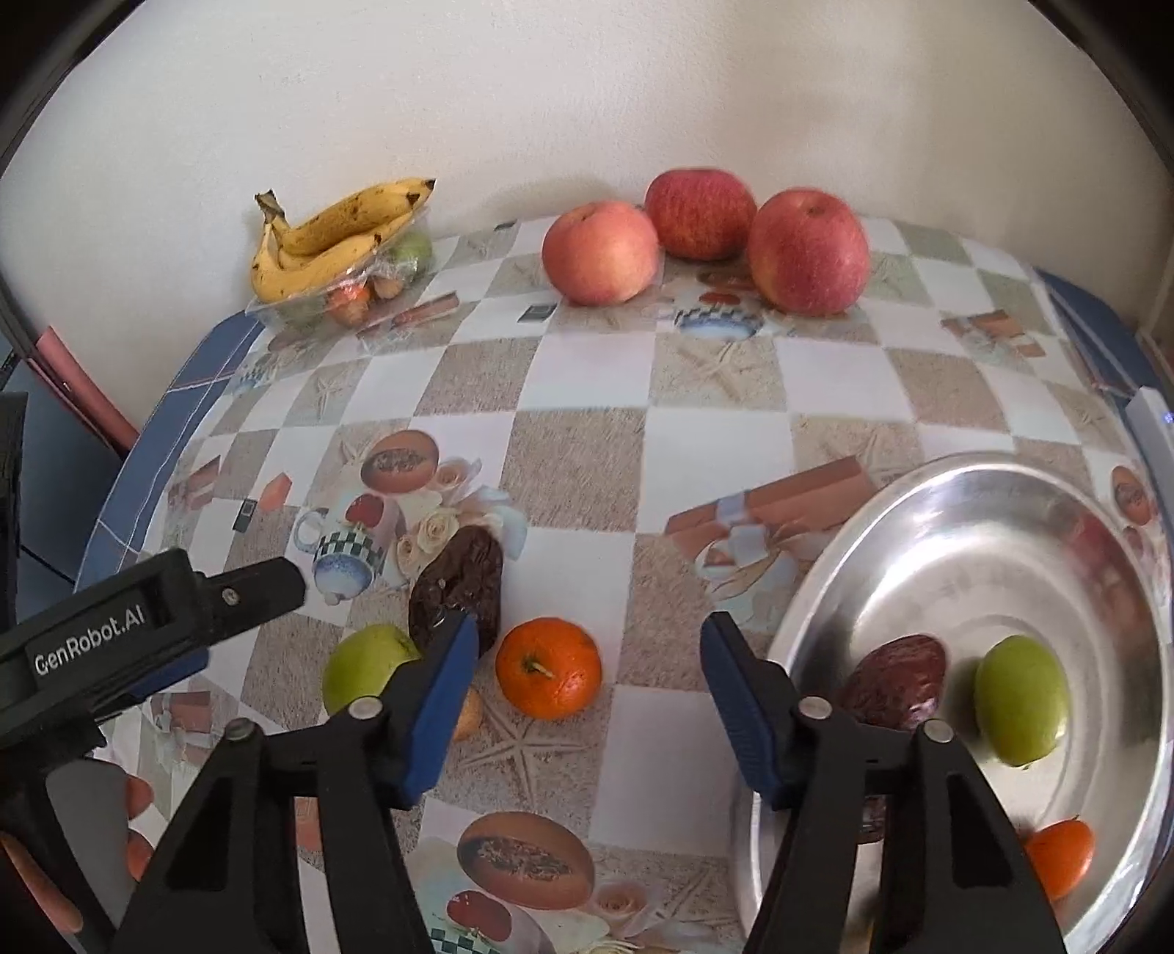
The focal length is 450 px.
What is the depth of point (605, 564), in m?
0.185
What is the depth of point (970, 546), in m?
0.141
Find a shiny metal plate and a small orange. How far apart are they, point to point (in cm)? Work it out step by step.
Shiny metal plate: at (953, 514), depth ~ 13.9 cm
Small orange: at (548, 666), depth ~ 14.0 cm
Gap in the image plane ~ 17.0 cm
Depth gap = 14.0 - 13.9 = 0.1 cm
Total distance = sqrt(gap in the image plane**2 + depth gap**2) = sqrt(17.0**2 + 0.1**2) = 17.0 cm
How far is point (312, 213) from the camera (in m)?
0.366
